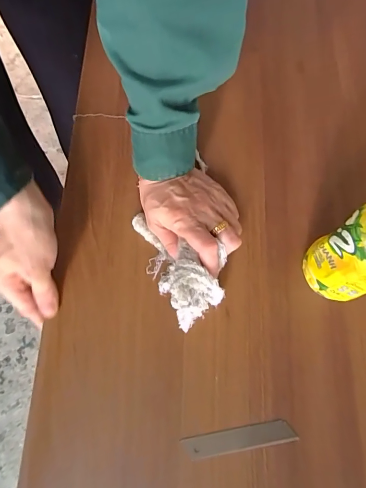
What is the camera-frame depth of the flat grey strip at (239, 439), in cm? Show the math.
Edge pixels: (185, 450), (293, 429)
True size across the view ≈ 9.8 cm
Size in pixels = √((293 − 185)² + (450 − 429)²) = 110 px
Focal length ≈ 340 px
Distance from the camera = focal length × true size / size in pixels = 340 × 9.8 / 110 = 30.3 cm
